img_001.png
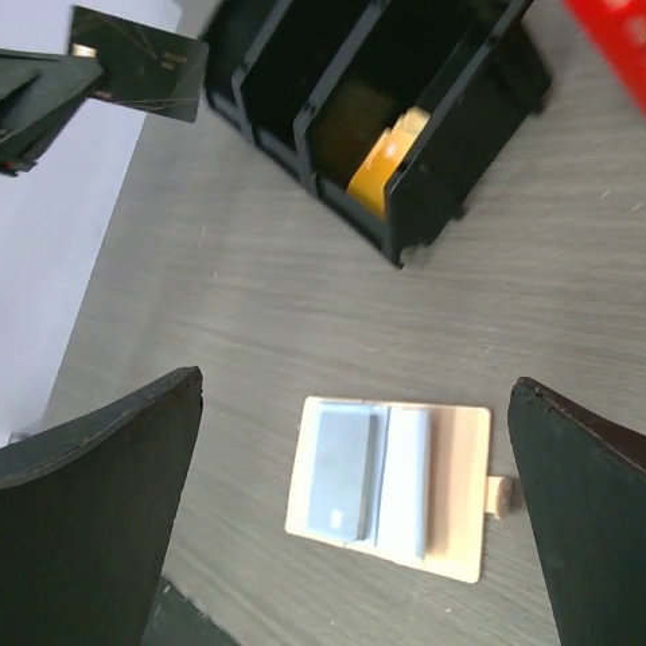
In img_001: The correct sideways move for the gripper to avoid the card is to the right.
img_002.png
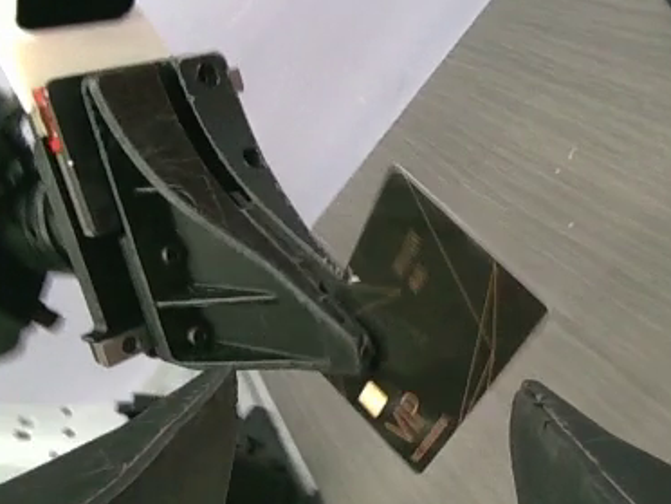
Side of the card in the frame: right.
